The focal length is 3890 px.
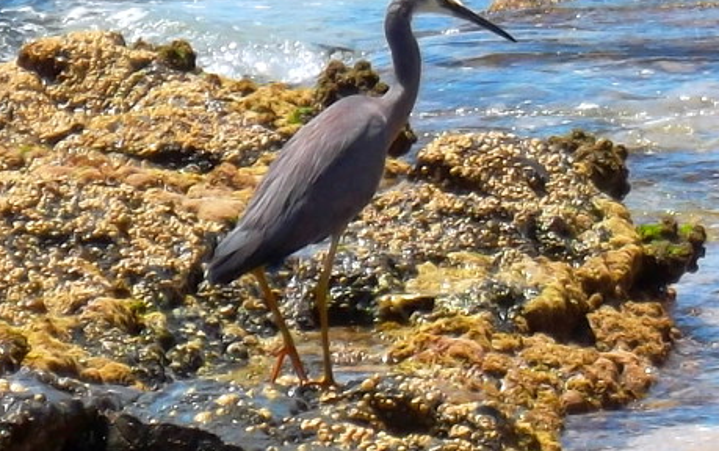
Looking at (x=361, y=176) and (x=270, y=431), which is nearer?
(x=270, y=431)

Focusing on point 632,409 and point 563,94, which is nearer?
point 632,409

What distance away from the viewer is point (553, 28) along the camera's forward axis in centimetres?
1911

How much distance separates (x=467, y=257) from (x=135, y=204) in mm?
924

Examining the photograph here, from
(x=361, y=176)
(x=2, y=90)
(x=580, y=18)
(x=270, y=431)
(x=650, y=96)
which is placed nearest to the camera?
(x=270, y=431)

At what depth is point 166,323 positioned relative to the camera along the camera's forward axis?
9837mm

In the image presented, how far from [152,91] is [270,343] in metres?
2.47

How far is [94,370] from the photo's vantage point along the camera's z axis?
8707 mm

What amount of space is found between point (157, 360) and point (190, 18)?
1059 cm

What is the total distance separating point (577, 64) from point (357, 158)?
8065mm

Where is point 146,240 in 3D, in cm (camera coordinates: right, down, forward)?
(-56, 4, 1027)

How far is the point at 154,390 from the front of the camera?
7680mm

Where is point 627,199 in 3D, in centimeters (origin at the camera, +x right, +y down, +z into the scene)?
(95, -9, 1379)

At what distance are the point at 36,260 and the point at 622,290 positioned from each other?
6.05 ft

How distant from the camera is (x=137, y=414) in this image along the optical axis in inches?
280

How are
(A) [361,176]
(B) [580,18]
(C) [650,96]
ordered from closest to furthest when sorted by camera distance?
(A) [361,176] < (C) [650,96] < (B) [580,18]

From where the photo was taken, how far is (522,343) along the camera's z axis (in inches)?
389

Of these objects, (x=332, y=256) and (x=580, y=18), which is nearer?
(x=332, y=256)

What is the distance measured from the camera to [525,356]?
9.79 meters

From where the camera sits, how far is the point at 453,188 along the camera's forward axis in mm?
11357

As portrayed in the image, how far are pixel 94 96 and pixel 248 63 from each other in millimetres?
5861

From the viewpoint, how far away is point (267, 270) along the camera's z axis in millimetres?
10119

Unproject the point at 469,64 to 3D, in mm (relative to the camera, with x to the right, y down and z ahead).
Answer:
(505, -740, 17888)
